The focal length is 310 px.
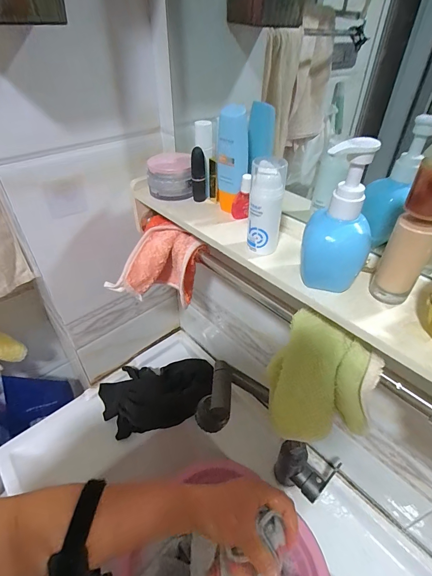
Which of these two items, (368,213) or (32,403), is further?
(32,403)

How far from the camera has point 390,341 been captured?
0.878 feet

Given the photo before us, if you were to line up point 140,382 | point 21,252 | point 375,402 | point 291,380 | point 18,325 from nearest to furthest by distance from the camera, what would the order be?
1. point 291,380
2. point 375,402
3. point 21,252
4. point 140,382
5. point 18,325

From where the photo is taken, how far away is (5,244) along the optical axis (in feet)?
1.847

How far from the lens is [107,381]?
29.60 inches

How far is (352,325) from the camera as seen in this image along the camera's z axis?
11.30 inches

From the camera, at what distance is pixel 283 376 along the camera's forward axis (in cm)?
39.9

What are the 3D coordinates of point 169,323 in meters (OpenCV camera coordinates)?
(-0.125, 0.096, 0.839)

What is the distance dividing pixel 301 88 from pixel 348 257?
0.921 meters

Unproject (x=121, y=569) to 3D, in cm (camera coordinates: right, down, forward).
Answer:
(-17.1, 51.2, 56.7)

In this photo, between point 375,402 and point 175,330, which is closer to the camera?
point 375,402

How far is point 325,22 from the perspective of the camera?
0.884 metres

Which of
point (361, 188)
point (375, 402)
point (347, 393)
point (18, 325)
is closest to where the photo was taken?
point (361, 188)

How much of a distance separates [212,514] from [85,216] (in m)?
0.476

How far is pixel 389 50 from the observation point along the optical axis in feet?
7.116

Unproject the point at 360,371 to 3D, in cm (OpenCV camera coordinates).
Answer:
(14.4, 8.3, 31.3)

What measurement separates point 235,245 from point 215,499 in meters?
0.291

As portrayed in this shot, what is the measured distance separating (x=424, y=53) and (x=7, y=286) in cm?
267.1

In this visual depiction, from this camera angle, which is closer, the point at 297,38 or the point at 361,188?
the point at 361,188

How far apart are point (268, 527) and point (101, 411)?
49.1cm

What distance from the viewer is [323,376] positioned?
1.122 ft

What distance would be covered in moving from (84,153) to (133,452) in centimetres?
59.7

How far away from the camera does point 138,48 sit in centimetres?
51.3
